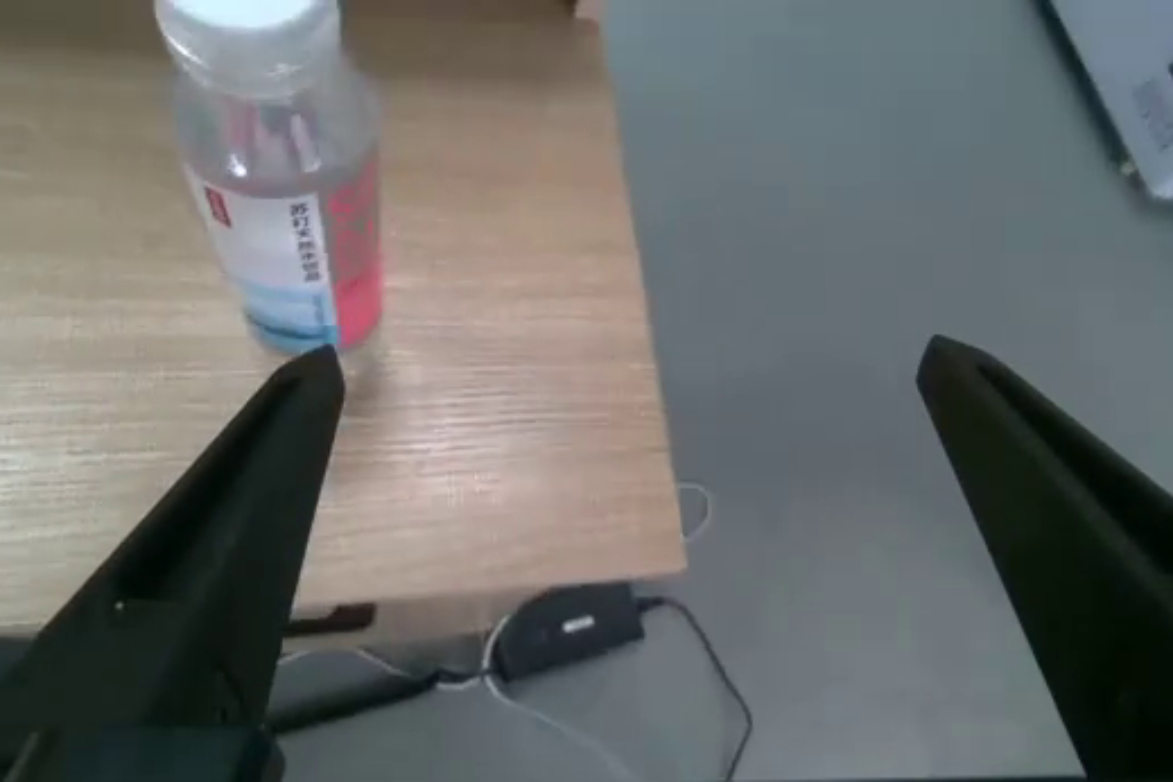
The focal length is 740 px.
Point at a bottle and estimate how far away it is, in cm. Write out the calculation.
Location: (279, 116)
Edges: (191, 185), (377, 154)
Size in the image = sqrt((377 - 191)^2 + (185 - 154)^2) = 189 px
Actual size: about 5.1 cm
Distance = focal length * actual size / size in the image = 740 * 5.1 / 189 = 20.0 cm
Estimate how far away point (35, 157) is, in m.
0.35
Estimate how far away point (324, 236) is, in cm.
22.4
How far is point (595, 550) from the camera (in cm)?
36.9
